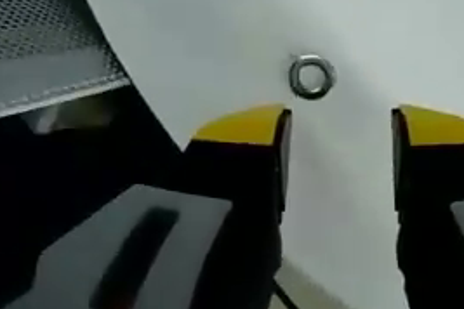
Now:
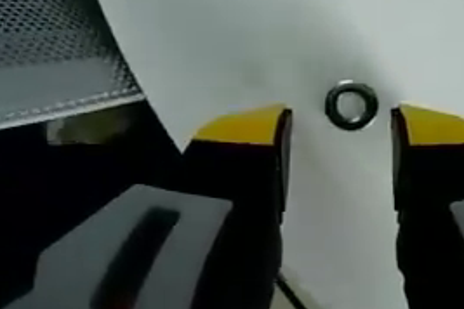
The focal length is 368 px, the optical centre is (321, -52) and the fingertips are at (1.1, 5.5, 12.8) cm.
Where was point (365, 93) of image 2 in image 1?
[325, 68]
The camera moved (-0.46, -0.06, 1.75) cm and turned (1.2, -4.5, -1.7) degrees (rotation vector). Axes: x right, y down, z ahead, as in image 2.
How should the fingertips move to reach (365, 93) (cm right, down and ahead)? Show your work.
In image 1: (325, 68)
Lens distortion: too large to triangulate
Depth by eye ≈ 13.1 cm
Right of the camera ≈ 1.7 cm
Down from the camera ≈ 5.5 cm
Offset = (right, down, depth) - fingertips = (1.7, 5.5, 13.1) - (1.1, 5.5, 12.8) = (0.6, 0.0, 0.3) cm
Between the fingers? yes
